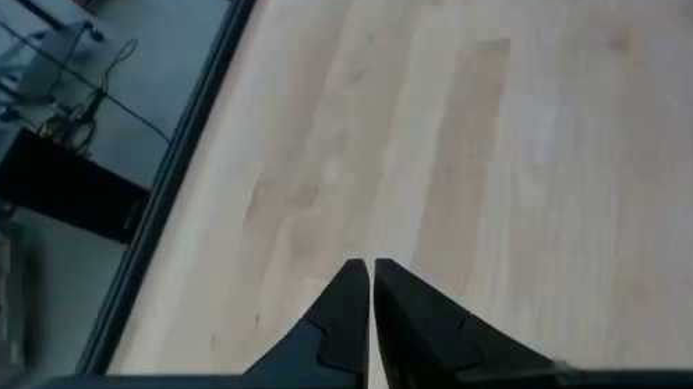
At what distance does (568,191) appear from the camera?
34.4 centimetres

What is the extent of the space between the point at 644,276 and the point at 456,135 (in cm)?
17.6

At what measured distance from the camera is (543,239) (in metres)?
0.338

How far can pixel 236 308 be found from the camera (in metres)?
0.425

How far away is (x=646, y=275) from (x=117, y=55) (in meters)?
2.894

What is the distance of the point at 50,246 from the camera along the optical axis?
2037mm

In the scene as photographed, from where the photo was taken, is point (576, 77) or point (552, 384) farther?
point (576, 77)

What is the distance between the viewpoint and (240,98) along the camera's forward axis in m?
0.548

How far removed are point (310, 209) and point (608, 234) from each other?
246mm

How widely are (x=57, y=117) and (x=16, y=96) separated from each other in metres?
0.396

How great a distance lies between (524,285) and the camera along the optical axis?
33.0cm

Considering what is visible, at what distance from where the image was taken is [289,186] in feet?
1.506

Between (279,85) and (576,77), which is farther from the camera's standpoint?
(279,85)

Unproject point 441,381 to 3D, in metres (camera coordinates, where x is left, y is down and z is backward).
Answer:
(-0.013, 0.026, -0.063)

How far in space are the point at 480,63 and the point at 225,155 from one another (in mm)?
291

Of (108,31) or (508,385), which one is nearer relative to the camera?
(508,385)

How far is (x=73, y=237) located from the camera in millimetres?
1987

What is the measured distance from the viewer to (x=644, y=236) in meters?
0.312

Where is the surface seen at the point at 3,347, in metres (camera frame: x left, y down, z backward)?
(1.289, 0.577, -1.618)

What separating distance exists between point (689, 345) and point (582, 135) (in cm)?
15.9

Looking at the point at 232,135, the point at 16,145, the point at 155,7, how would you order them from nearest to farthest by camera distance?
the point at 232,135
the point at 16,145
the point at 155,7

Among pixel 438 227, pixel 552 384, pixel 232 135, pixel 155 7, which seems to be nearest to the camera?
pixel 552 384

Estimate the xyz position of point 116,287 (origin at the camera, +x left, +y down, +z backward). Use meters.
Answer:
(0.254, 0.103, -0.483)
